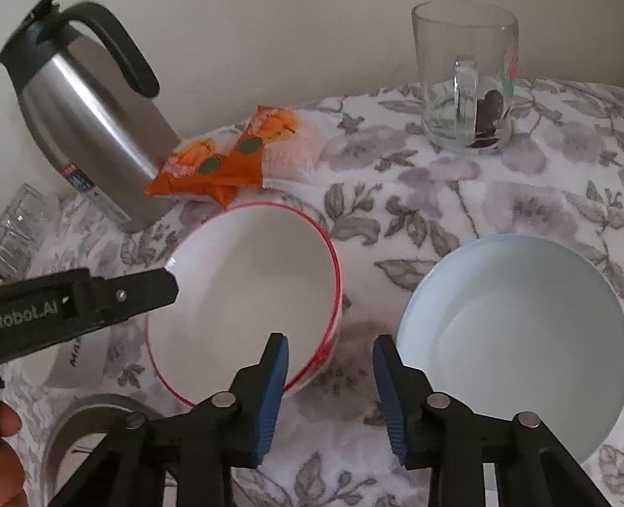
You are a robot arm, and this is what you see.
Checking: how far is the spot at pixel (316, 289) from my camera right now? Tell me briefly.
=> I'd say 19.6 cm.
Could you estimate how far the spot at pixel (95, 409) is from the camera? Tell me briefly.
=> 13.2 cm, roughly.
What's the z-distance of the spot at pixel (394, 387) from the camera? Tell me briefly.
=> 8.3 cm from the camera.
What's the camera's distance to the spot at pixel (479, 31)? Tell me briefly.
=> Its depth is about 13.3 cm.
